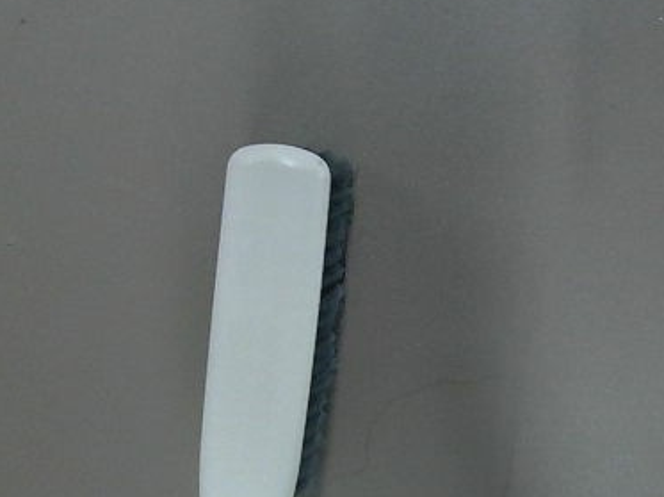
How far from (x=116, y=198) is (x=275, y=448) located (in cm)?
13.4

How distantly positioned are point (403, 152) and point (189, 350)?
125mm

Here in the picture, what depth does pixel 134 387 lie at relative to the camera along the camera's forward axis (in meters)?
0.365

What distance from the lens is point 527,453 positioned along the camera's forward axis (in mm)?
330

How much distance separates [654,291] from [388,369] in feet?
0.366

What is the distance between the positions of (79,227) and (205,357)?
7.9 cm

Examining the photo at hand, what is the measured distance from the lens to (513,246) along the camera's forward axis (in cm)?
32.9

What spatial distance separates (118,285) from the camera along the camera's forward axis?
0.366 metres

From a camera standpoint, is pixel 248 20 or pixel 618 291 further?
pixel 248 20

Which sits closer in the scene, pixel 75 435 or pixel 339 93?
pixel 339 93

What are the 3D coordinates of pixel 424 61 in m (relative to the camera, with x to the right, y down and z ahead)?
(0.037, -0.075, 0.335)

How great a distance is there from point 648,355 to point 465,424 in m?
0.079

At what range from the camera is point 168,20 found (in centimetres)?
35.8

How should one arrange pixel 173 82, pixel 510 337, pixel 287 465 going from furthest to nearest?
1. pixel 173 82
2. pixel 510 337
3. pixel 287 465

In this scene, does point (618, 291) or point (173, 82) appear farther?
point (173, 82)

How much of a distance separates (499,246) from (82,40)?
0.197m

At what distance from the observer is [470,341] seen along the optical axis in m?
0.334

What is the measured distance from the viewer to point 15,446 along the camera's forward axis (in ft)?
1.239

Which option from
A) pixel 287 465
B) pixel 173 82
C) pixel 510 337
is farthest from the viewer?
pixel 173 82

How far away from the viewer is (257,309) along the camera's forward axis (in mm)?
301

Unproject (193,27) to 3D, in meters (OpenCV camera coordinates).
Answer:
(-0.057, -0.091, 0.355)

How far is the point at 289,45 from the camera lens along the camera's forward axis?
0.347 metres

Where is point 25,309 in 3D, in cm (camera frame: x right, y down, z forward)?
(-13.5, 2.7, 37.5)
